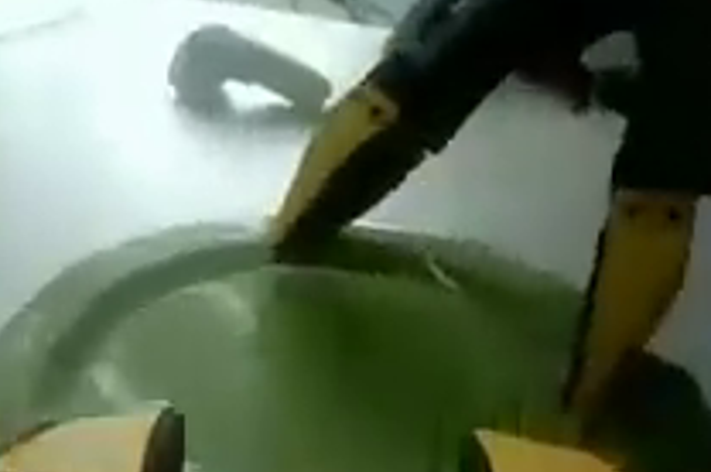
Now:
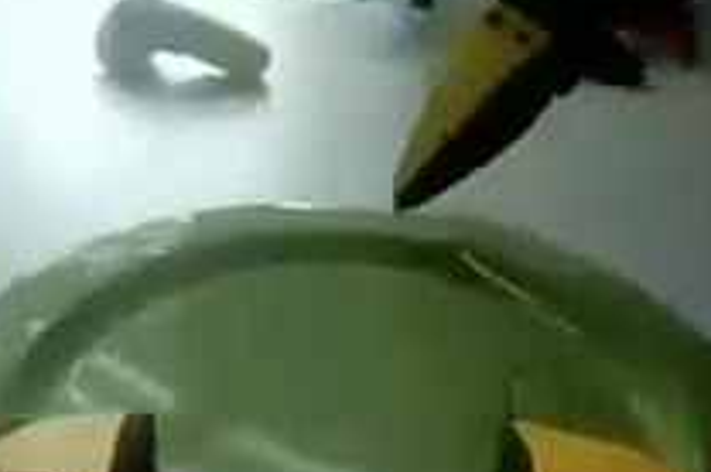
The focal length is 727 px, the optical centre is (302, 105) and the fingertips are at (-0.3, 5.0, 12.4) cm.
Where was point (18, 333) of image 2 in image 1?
[52, 323]
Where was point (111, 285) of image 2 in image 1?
[133, 282]
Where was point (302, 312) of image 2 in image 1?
[300, 315]
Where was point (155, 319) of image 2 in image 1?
[171, 314]
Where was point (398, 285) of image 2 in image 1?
[382, 294]
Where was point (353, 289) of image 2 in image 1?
[344, 295]
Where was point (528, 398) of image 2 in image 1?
[491, 406]
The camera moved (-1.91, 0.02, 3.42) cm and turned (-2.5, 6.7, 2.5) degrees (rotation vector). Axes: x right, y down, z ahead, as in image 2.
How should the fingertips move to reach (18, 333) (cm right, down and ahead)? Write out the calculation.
In image 1: (52, 323)
Lens distortion: too large to triangulate
Estimated depth ≈ 13.3 cm
Right of the camera ≈ -5.7 cm
Down from the camera ≈ 4.6 cm
Offset = (right, down, depth) − fingertips = (-5.7, 4.6, 13.3) − (-0.3, 5.0, 12.4) = (-5.4, -0.4, 0.9) cm
If I closed now, would that point be between the fingertips? no
